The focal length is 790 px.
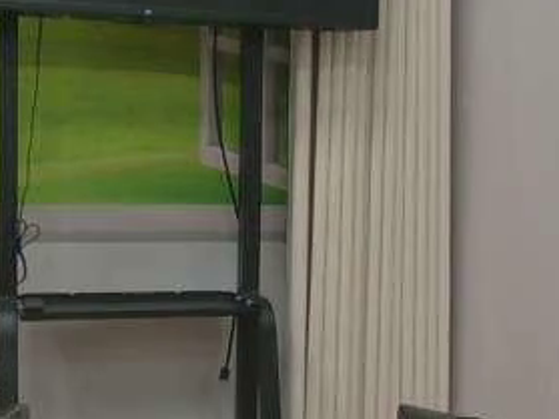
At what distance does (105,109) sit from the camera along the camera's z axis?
5.656 ft

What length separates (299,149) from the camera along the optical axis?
174.3cm

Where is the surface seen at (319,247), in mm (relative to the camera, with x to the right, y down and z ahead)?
(83, 85, 1743)

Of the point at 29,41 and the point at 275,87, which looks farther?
the point at 275,87

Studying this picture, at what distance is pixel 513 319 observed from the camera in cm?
166.1

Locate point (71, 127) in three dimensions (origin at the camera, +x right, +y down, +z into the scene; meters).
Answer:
(-0.462, -0.182, 1.703)

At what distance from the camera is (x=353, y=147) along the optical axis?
176.2 centimetres

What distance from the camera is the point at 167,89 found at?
69.48 inches

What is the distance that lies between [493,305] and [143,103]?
0.88m

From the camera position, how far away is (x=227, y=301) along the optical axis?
166.7 centimetres

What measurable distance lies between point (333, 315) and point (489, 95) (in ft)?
1.90

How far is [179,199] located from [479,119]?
0.68 m

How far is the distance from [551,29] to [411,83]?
31.9 centimetres

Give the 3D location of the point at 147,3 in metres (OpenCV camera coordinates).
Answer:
(-0.256, -0.396, 1.503)

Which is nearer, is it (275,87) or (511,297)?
(511,297)

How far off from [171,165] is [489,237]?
71.0cm

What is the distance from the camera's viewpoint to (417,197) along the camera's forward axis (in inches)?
70.98

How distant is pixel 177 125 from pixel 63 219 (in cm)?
33.4

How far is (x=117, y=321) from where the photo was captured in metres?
1.75

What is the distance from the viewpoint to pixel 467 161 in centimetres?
181.7
